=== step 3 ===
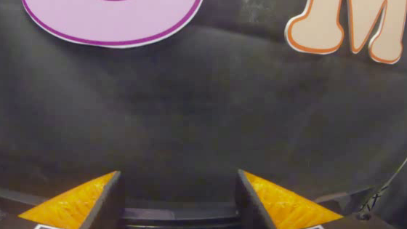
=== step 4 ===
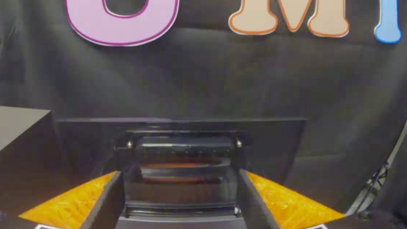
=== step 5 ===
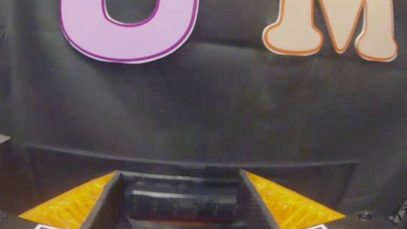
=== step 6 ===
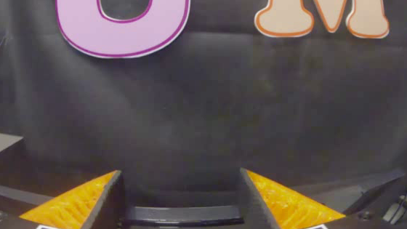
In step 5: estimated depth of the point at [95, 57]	39cm
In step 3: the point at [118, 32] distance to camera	28cm
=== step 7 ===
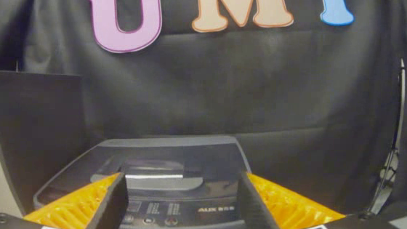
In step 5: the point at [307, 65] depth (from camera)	36cm
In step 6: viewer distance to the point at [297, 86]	40cm
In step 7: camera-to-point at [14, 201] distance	28cm
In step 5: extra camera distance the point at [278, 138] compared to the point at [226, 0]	9cm
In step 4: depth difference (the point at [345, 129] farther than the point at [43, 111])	30cm
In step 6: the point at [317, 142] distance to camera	45cm
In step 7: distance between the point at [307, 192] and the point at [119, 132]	75cm
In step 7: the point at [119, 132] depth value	82cm
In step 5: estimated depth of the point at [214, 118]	41cm
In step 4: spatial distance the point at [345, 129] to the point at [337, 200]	40cm
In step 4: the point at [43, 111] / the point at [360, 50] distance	72cm
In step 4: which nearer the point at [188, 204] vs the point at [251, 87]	The point at [188, 204]
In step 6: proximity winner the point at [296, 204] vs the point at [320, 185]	The point at [296, 204]
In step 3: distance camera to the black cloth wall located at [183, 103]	34cm
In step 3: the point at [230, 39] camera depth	29cm
